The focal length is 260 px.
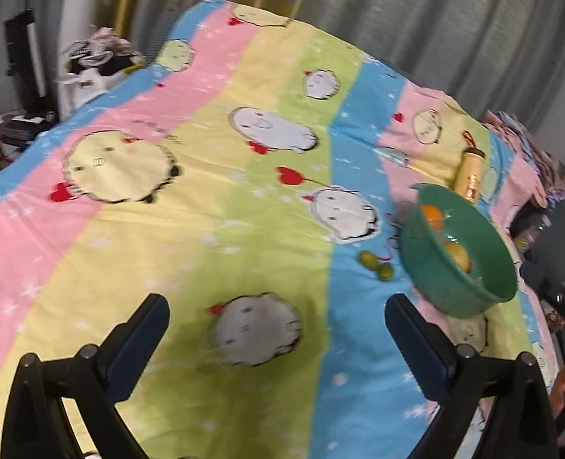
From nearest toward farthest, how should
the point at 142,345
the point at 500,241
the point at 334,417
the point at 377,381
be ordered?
the point at 142,345, the point at 334,417, the point at 377,381, the point at 500,241

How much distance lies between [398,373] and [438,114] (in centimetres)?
58.1

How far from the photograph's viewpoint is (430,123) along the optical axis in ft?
1.675

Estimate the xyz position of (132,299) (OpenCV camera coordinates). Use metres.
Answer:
(-0.120, 0.057, 0.176)

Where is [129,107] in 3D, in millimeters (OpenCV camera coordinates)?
(-253, -200, 336)

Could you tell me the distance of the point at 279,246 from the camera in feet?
0.865

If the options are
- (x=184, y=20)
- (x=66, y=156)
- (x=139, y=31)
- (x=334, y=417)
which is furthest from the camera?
(x=139, y=31)

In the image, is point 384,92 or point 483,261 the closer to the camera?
point 483,261

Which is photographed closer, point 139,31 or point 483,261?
point 483,261

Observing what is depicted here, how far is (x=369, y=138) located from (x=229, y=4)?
49.2cm

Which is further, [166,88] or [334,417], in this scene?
[166,88]

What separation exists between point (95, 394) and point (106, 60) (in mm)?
675

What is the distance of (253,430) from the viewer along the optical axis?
0.137 meters

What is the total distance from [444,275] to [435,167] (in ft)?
1.481

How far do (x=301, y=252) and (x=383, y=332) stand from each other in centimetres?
11.9

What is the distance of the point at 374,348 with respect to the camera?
214 millimetres

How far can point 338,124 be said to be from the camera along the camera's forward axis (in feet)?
1.788

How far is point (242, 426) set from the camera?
0.449ft

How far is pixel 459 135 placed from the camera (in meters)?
0.530

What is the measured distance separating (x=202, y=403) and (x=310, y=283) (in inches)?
5.85

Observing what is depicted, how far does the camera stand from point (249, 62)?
471mm

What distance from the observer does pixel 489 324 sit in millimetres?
276

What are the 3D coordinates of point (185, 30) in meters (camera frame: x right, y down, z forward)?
(-0.218, -0.444, 0.418)
